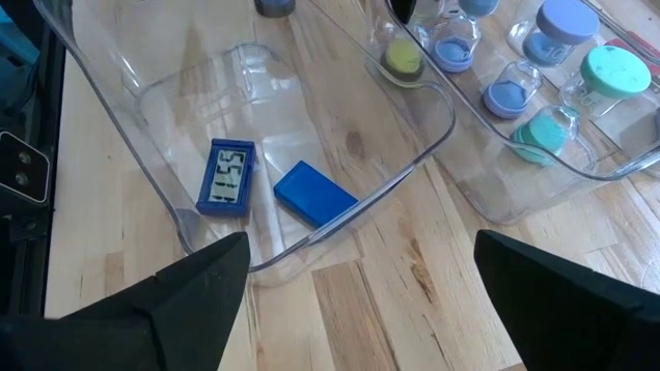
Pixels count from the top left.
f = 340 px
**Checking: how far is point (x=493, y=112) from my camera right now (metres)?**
0.333m

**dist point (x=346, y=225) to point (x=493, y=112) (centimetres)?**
19.5cm

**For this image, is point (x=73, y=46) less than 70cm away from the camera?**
yes

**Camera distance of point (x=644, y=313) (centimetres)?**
5.6cm

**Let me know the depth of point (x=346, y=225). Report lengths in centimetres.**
27.0cm

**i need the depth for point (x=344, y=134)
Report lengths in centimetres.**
31.1cm

